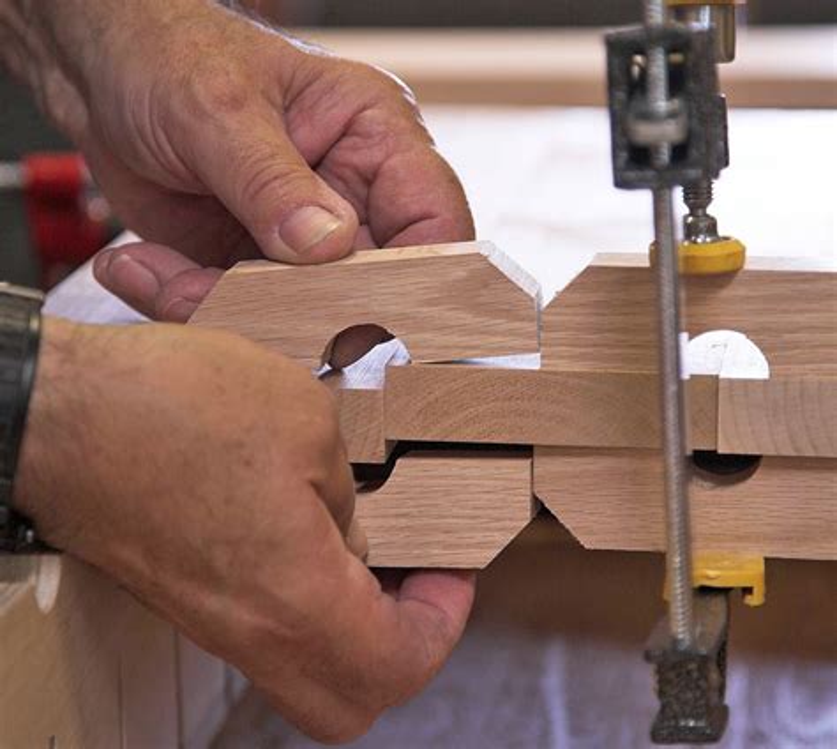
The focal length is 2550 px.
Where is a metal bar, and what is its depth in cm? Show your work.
Position in the image: (671, 419)
Endpoints: (661, 189), (682, 645)
Size in the image = sqrt((682 - 661)^2 + (645 - 189)^2) = 456 px
Real size: about 15.5 cm
Distance = focal length * real size / size in the image = 2550 * 15.5 / 456 = 86.7 cm
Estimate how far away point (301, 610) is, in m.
0.898
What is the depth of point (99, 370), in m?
0.881
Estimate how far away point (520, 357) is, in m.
0.988
